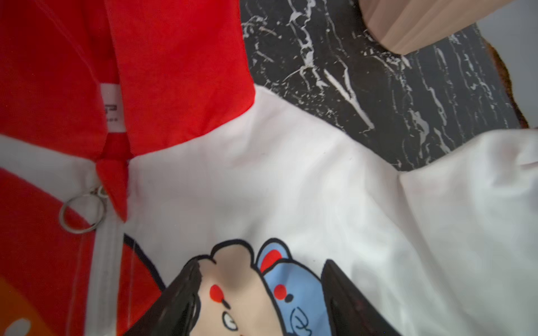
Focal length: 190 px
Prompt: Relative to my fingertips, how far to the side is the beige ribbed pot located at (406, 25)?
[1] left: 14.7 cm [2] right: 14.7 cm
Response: 2

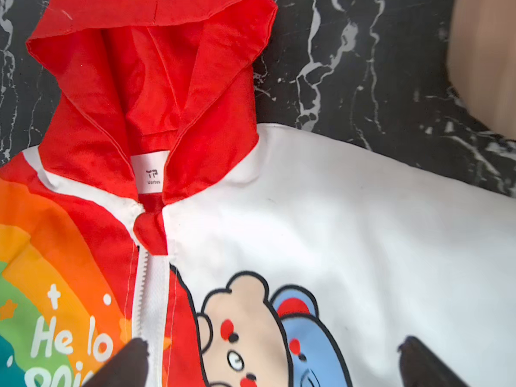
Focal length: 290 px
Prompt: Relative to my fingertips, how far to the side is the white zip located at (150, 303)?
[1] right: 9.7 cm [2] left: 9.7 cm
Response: 2

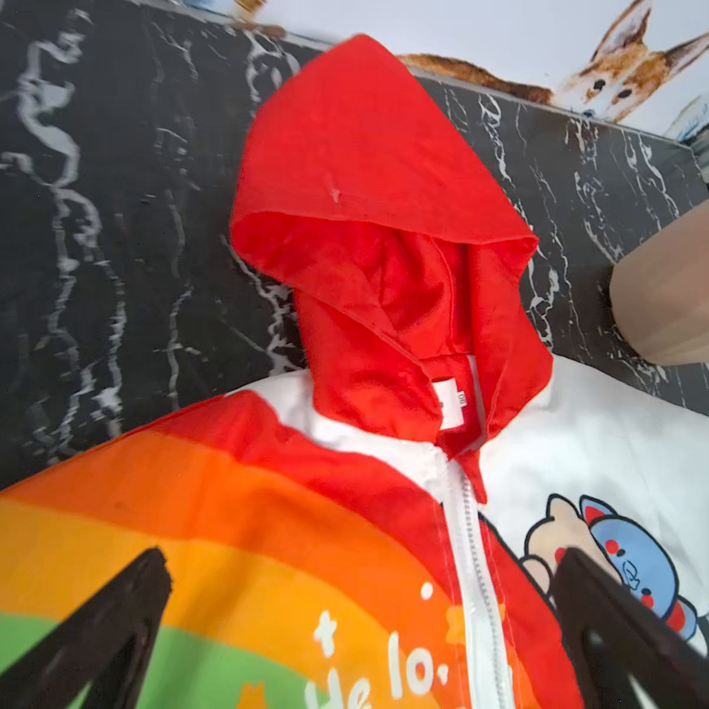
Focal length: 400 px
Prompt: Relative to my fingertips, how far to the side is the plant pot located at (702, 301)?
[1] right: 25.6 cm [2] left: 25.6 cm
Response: 1

